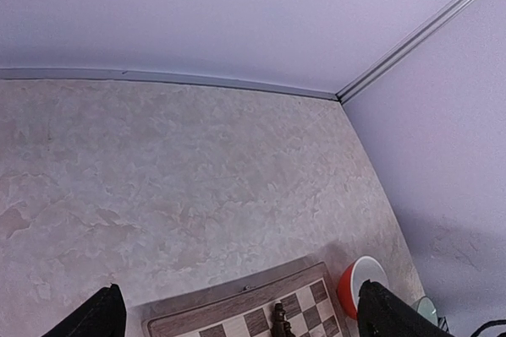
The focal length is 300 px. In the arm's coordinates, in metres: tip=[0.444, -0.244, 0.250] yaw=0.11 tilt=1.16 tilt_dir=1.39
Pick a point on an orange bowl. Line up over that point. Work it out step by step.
Orange bowl: pixel (365, 269)
Spot straight below the gripper: (111, 321)
Offset right in the image ≈ 0.389 m
Offset up in the image ≈ 0.088 m
Image right, in the arm's axes = (cos(yaw), sin(yaw)) = (cos(0.11), sin(0.11)) = (0.994, 0.110)
Image up, in the arm's axes = (-sin(yaw), cos(yaw)) = (-0.110, 0.994)
Move = offset right × image right + offset up × image up = 0.389 × (0.994, 0.110) + 0.088 × (-0.110, 0.994) = (0.377, 0.130) m
New position = tip + move = (0.444, -0.244) + (0.377, 0.130) = (0.821, -0.114) m
Length of the move = √(0.377² + 0.130²) = 0.399 m
Lined up before the move (within 0.02 m)? 0.399 ≥ 0.02, so no
